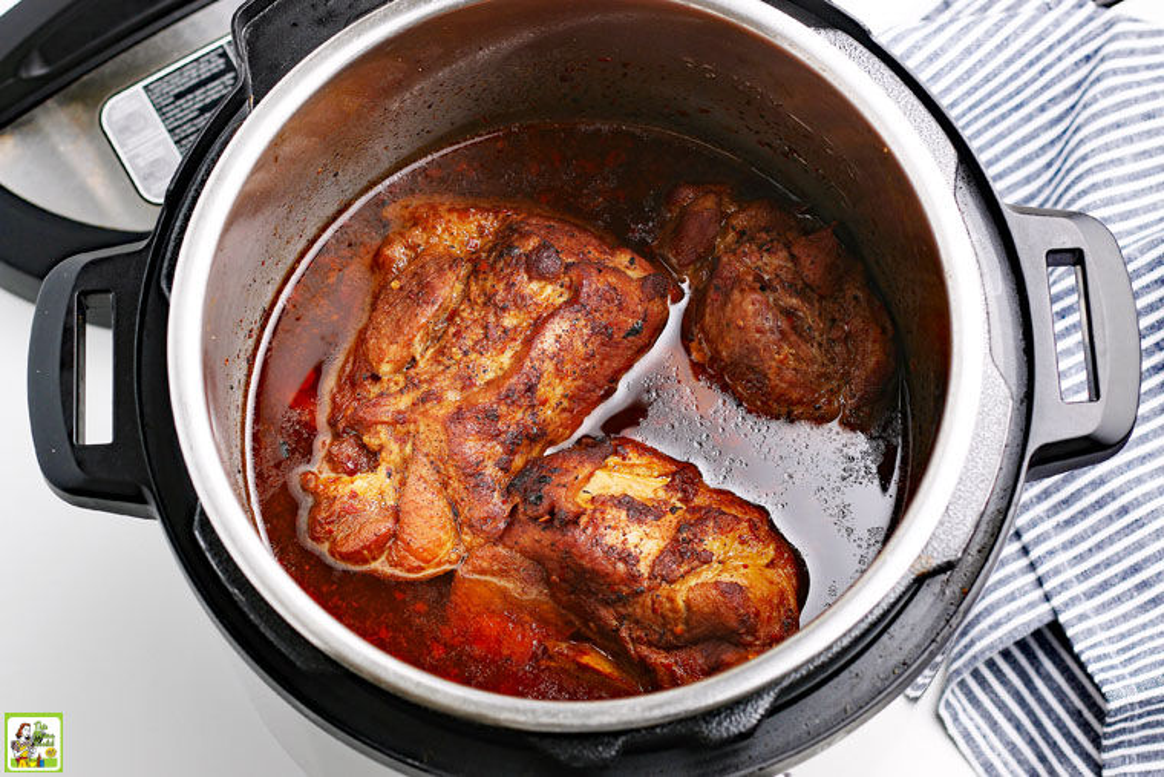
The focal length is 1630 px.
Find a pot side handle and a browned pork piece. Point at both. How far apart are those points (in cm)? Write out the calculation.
Pot side handle: pixel (65, 382), depth ≈ 49.8 cm
Browned pork piece: pixel (469, 377), depth ≈ 53.1 cm
Offset across the image ≈ 12.1 cm
Depth offset = 53.1 - 49.8 = 3.3 cm
Straight-line distance = √(offset across the image² + depth offset²) = √(12.1² + 3.3²) = 12.5 cm
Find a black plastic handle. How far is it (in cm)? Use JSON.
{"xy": [1101, 340], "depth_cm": 49.4}
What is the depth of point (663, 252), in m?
0.568
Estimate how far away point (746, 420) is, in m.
0.549
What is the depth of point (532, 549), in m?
0.521
